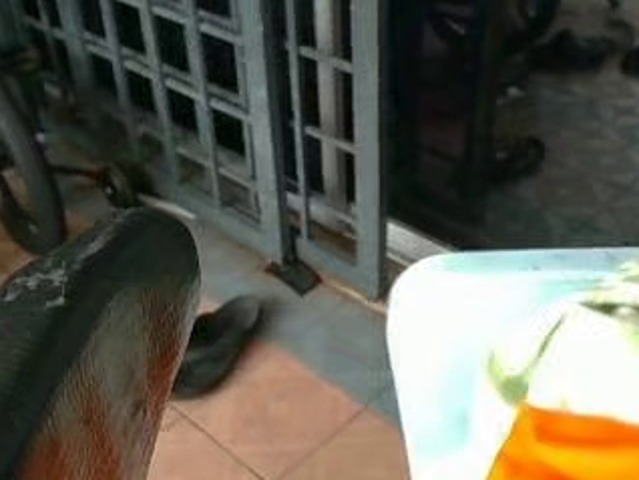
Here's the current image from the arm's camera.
Tell me how far into the scene pixel <41, 328> sits, measured from the camera. 7.1 centimeters
Seen from the camera, which is farther off, pixel <33, 310> or pixel <167, 356>? Pixel <167, 356>
What's the depth to pixel <318, 268>? 135.2 centimeters
What depth would a depth sensor at the camera report for pixel <340, 418>? 113.8 centimeters
Is pixel <21, 171> further away from the camera than pixel <55, 7>? No
